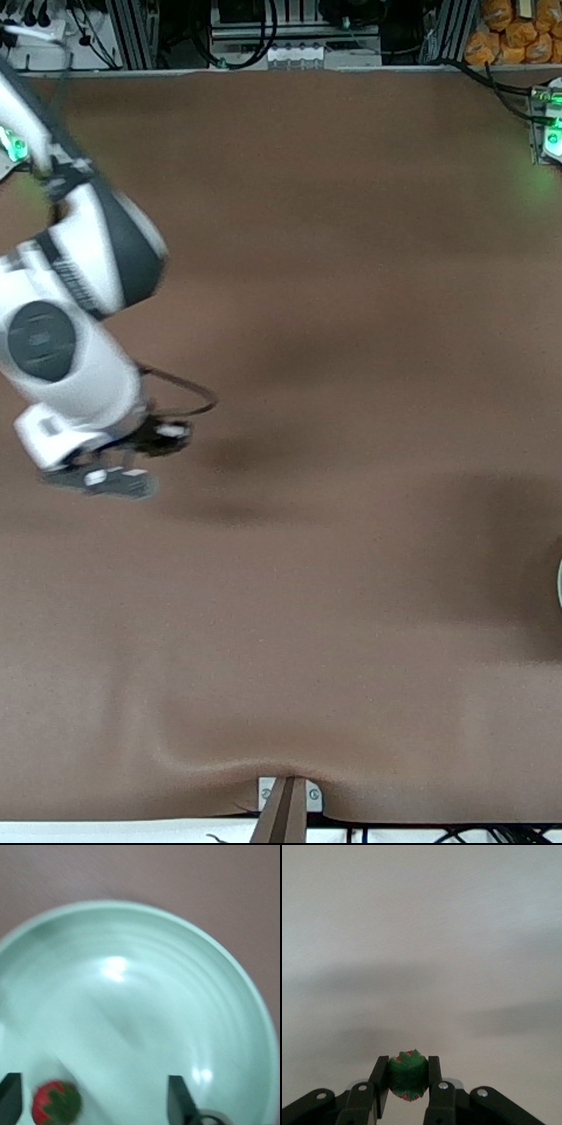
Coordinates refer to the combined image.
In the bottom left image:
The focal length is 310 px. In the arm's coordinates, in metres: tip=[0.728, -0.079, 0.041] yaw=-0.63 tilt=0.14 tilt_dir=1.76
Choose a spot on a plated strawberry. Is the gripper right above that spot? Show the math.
Plated strawberry: at (57, 1107)
Spot straight below the gripper: (105, 1074)
Offset right in the picture ≈ -0.027 m
Offset up in the picture ≈ -0.015 m
Picture right, in the arm's axes = (cos(yaw), sin(yaw)) = (cos(-0.63), sin(-0.63)) = (0.808, -0.589)
Picture up, in the arm's axes = (-sin(yaw), cos(yaw)) = (0.589, 0.808)
Move = offset right × picture right + offset up × picture up = -0.027 × (0.808, -0.589) + (-0.015) × (0.589, 0.808) = (-0.031, 0.004) m
New position = tip + move = (0.728, -0.079) + (-0.031, 0.004) = (0.697, -0.075) m
Length of the move = √((-0.031)² + 0.004²) = 0.031 m
Lined up (within 0.02 m)? 0.031 ≥ 0.02, so no
